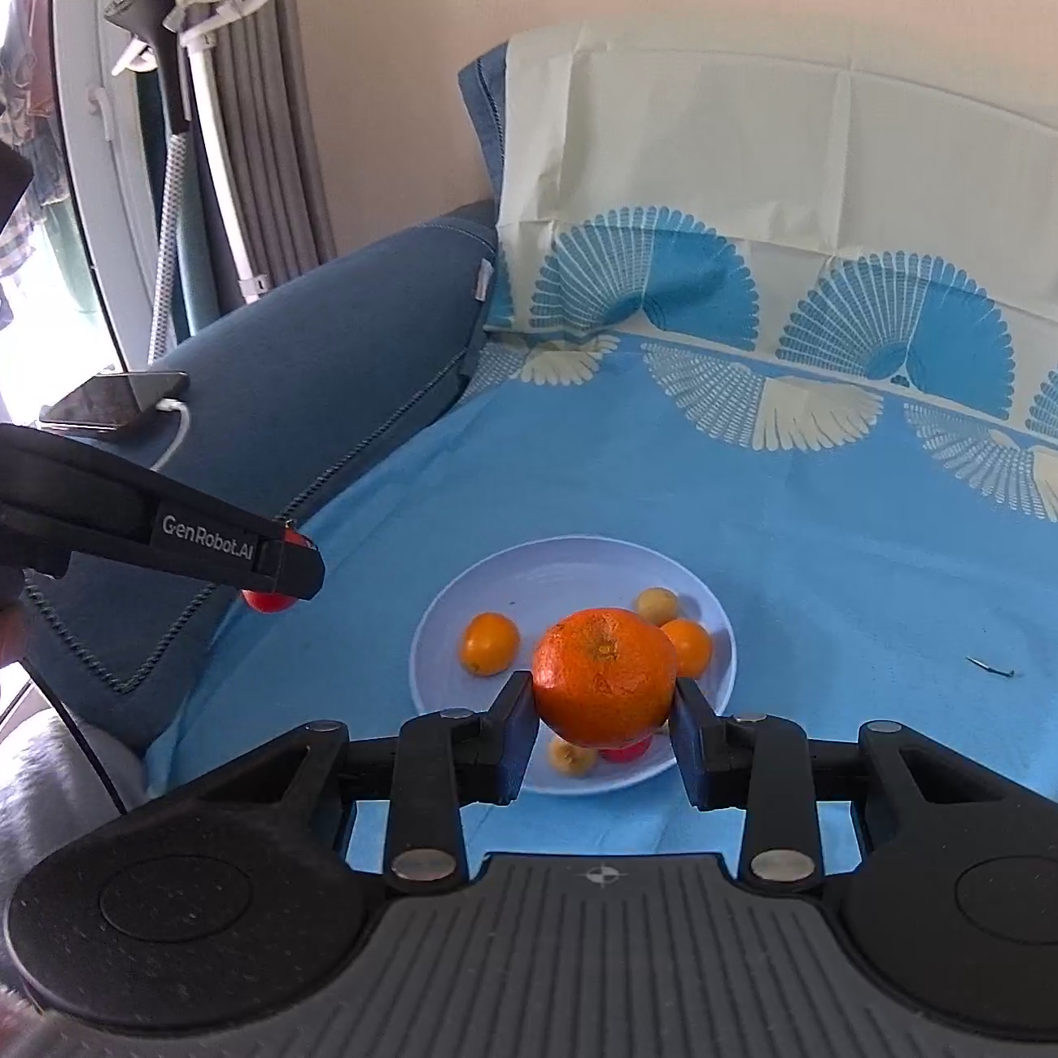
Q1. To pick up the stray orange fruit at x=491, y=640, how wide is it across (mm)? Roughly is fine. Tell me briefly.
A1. The width of the stray orange fruit at x=491, y=640 is 34 millimetres.

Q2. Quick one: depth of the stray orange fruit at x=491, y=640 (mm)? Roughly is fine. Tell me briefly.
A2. The stray orange fruit at x=491, y=640 is at a depth of 360 millimetres.

